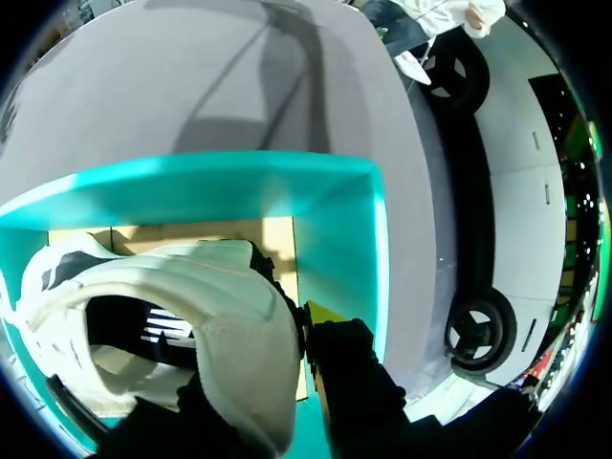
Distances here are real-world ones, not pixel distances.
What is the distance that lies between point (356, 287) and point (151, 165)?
128mm

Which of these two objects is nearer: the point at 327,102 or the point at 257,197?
the point at 257,197

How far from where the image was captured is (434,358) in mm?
1579

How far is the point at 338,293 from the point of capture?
0.461 ft

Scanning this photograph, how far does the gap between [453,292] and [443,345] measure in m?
0.698

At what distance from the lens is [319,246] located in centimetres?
16.7

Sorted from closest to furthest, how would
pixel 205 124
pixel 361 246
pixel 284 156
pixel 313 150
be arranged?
pixel 284 156
pixel 361 246
pixel 205 124
pixel 313 150

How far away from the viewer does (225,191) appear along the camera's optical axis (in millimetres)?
108

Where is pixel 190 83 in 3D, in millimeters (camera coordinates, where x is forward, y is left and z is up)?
(187, 144, 192)

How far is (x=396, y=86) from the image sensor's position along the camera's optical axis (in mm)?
315

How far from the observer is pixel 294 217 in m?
0.223

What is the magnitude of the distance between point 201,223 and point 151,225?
58 mm

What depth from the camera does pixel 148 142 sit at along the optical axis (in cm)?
17.3

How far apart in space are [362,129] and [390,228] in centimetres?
15.6

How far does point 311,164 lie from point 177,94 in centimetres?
23.7

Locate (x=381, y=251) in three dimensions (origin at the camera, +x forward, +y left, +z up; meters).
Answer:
(0.102, -0.043, -0.012)

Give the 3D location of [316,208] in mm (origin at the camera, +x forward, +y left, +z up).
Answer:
(169, -14, 17)

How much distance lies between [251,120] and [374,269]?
21.5cm

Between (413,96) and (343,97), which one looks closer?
(343,97)

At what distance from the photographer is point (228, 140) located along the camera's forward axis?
207 millimetres

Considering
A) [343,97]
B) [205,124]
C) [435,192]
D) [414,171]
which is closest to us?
[205,124]

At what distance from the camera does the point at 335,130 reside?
0.255 meters
